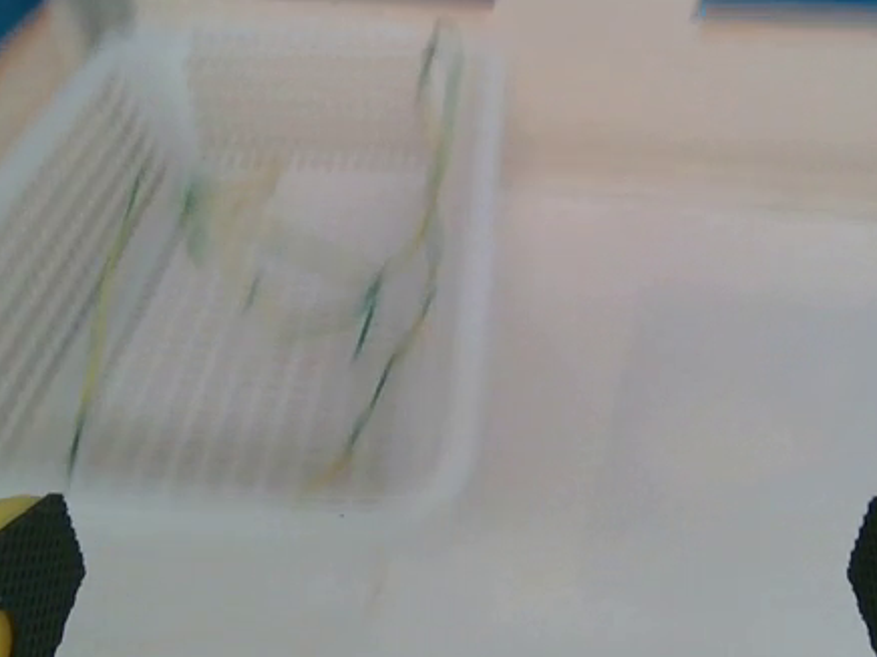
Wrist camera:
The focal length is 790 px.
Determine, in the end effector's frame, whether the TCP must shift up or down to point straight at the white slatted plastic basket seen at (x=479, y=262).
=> Down.
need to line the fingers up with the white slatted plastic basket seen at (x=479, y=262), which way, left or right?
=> Right.
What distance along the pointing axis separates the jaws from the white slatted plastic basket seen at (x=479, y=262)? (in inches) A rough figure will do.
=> About 10 in.
